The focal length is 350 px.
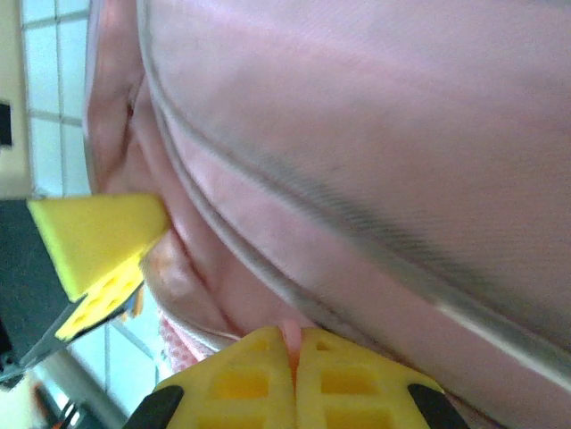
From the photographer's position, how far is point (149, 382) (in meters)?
0.340

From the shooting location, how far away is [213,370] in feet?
0.229

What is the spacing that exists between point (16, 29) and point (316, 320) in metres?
0.557

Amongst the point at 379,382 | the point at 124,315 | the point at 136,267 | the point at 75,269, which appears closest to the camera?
the point at 379,382

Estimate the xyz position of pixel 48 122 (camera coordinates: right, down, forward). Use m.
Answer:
(-0.283, -0.114, 0.417)

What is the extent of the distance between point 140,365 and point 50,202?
0.289 meters

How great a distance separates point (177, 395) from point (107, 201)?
0.081 m

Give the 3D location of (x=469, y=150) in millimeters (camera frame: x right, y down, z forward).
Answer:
(39, -14, 73)

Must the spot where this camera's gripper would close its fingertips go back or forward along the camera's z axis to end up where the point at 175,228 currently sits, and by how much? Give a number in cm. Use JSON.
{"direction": "forward", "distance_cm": 3.8}

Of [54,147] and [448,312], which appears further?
[54,147]

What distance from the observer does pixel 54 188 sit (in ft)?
1.409

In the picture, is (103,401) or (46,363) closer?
(103,401)

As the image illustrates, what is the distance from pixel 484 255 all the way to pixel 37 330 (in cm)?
13.3

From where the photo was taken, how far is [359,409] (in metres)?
0.058

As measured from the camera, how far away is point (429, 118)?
0.078 meters

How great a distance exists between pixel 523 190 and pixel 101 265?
11.9cm

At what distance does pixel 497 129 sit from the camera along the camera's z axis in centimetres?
7.1

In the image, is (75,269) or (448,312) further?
(75,269)

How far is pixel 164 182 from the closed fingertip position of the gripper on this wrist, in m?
0.079

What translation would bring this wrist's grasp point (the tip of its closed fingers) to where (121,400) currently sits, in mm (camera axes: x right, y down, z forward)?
(-184, 169, 296)

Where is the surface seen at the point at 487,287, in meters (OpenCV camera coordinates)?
(0.042, 0.014, 0.072)

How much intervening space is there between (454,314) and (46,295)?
0.390ft

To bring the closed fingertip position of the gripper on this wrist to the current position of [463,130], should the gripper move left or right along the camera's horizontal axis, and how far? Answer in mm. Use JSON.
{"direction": "right", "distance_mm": 36}

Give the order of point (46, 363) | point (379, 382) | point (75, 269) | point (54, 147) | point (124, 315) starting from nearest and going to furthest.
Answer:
point (379, 382) → point (75, 269) → point (124, 315) → point (54, 147) → point (46, 363)

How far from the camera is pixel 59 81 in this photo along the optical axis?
0.382 meters

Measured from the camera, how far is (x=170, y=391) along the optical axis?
0.062 meters

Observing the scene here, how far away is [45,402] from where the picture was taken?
1.760 ft
